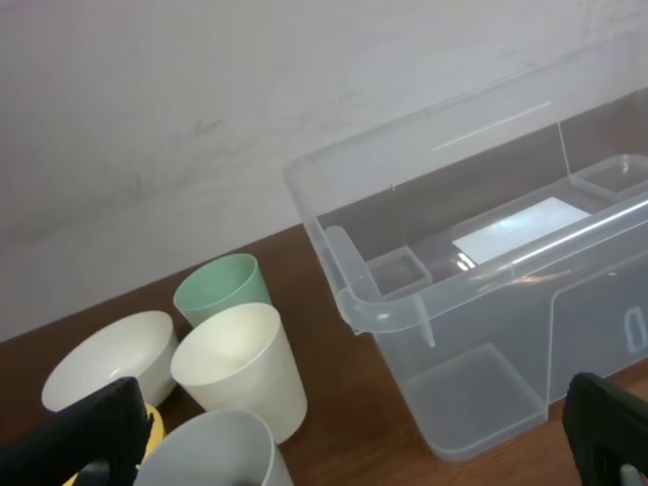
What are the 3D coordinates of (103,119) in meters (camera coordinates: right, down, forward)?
(-0.264, -0.149, 0.548)

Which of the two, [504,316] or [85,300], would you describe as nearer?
[504,316]

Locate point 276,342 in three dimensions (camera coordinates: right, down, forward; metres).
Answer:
(-0.030, 0.063, 0.284)

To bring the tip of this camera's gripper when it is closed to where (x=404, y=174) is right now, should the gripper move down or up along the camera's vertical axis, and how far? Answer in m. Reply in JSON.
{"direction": "up", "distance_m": 0.100}

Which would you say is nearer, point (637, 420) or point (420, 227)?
point (637, 420)

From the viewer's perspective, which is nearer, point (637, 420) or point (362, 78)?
point (637, 420)

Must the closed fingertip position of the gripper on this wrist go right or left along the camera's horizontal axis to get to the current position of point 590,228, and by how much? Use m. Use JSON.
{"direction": "right", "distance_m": 0.108}

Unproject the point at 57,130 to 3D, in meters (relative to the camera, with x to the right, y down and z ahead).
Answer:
(-0.316, -0.134, 0.546)

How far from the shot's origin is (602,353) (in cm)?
24.5

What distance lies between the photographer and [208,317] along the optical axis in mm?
356

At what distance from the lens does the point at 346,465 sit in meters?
0.282

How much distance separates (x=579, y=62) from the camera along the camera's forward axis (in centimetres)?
41.4

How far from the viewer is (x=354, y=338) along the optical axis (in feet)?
1.272

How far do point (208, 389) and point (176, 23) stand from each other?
0.434 m

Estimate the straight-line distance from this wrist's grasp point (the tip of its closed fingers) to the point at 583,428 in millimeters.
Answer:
47

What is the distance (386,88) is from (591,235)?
1.486 feet

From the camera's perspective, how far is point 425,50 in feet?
1.872

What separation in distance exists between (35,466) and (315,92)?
554mm

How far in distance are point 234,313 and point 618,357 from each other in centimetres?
26.1

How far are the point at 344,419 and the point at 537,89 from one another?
0.356 m

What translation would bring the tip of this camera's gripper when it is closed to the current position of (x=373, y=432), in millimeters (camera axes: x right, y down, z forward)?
(27, 95, 201)

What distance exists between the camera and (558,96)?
424mm

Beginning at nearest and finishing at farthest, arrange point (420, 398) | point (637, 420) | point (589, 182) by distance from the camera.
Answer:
point (637, 420) → point (420, 398) → point (589, 182)

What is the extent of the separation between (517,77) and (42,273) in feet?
2.056

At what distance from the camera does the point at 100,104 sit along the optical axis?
541 millimetres

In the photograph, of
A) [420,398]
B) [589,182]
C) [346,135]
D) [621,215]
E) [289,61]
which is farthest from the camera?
[346,135]

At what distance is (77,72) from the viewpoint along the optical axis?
52.4 centimetres
